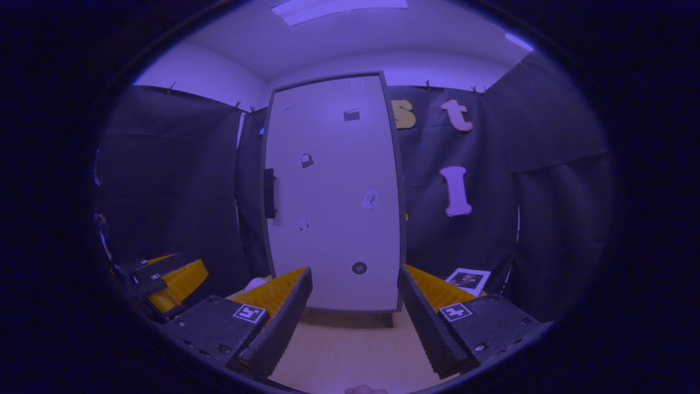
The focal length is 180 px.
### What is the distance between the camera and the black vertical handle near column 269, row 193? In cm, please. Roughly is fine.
42

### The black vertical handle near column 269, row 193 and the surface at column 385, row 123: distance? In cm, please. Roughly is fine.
36

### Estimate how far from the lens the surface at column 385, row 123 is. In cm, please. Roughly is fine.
40

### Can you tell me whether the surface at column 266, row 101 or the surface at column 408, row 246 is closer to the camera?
surface at column 408, row 246

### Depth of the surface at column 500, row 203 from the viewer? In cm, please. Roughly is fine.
74

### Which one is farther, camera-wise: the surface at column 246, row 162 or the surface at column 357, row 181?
surface at column 246, row 162

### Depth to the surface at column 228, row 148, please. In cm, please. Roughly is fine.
106

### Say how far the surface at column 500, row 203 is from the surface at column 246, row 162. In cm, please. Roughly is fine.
176

